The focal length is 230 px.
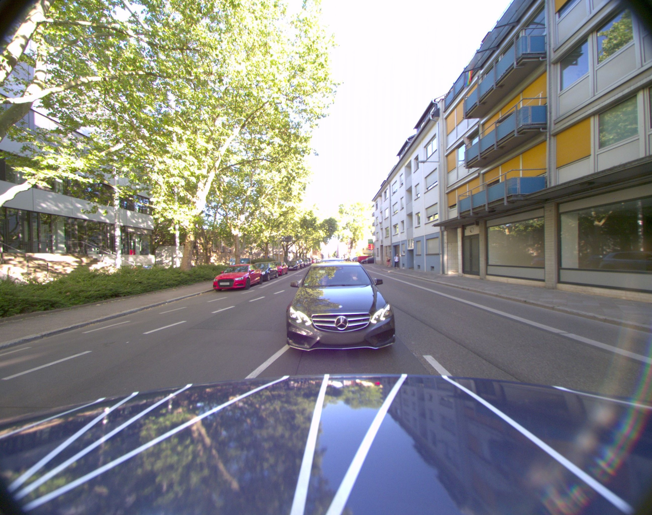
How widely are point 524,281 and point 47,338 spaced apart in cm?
1632

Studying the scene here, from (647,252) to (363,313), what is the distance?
2270cm

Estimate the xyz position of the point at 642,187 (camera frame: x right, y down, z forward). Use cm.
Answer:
(879, -201, 638)

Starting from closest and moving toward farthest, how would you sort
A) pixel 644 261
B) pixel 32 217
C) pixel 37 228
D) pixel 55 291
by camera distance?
1. pixel 55 291
2. pixel 644 261
3. pixel 32 217
4. pixel 37 228

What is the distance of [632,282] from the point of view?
665cm

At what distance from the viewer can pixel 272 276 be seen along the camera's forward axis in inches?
722

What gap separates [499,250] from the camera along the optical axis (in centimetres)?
1277

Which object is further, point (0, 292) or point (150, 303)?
point (150, 303)

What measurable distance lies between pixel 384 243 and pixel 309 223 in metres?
12.8

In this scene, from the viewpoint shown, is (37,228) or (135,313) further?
(37,228)

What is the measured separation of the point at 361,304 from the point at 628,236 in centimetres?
1842

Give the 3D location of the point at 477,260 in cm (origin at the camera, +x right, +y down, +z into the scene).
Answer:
(896, 4, 1366)

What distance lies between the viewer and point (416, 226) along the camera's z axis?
23.1 meters

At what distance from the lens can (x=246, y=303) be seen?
899 cm

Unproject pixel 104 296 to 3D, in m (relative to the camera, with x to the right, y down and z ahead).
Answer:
(-8.60, 1.40, 8.85)

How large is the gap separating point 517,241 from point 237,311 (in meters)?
14.8

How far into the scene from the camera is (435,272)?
19025 mm

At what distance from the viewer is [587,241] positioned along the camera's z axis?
12.7 m

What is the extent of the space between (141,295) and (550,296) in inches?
662

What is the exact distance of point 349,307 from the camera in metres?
3.77

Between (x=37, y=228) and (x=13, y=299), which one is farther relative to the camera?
(x=37, y=228)

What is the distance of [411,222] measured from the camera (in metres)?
26.0

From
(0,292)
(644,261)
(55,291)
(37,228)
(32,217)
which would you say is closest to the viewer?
(0,292)
